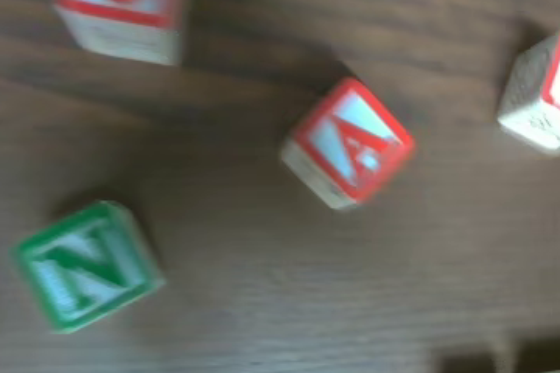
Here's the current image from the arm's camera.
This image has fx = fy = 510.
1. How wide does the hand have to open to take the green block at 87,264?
Approximately 3.1 cm.
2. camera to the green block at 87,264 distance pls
14.1 cm from the camera.
